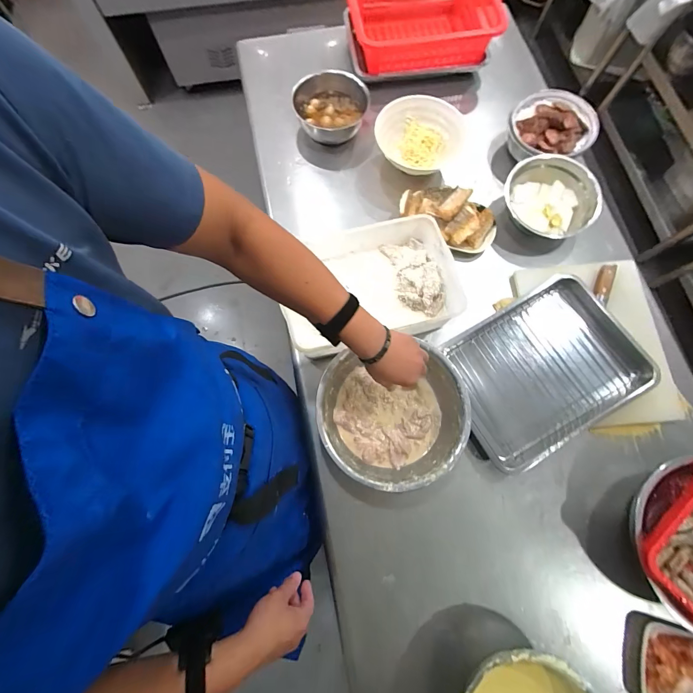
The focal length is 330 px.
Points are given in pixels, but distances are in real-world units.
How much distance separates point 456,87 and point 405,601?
1.284 meters

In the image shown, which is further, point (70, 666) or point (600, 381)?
point (600, 381)

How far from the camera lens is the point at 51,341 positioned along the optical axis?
0.185 meters

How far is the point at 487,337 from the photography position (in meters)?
0.731

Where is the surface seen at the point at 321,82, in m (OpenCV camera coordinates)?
(-0.067, -0.703, 0.877)

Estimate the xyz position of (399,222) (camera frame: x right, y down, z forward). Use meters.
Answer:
(0.116, -0.270, 0.717)

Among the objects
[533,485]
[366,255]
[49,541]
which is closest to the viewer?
[49,541]

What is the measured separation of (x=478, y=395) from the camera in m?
0.712

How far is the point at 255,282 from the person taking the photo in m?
0.435

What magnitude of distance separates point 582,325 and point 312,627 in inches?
57.64

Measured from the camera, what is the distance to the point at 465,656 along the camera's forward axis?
58.3cm

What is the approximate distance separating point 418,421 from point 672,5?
1.959m

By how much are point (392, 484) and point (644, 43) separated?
2.162 metres

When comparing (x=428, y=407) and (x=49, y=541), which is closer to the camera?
(x=49, y=541)

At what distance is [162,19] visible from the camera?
5.034 ft

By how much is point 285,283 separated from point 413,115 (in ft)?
2.325

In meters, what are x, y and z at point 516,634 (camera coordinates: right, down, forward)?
(0.320, 0.541, 0.620)

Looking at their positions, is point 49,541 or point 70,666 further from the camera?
point 70,666

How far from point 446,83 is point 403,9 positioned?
27.2 cm

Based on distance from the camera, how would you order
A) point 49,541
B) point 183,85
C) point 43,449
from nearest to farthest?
point 49,541 → point 43,449 → point 183,85

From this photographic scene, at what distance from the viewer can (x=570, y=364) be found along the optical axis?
27.91 inches

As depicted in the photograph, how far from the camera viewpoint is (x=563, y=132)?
2.647ft

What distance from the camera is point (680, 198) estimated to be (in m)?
1.617
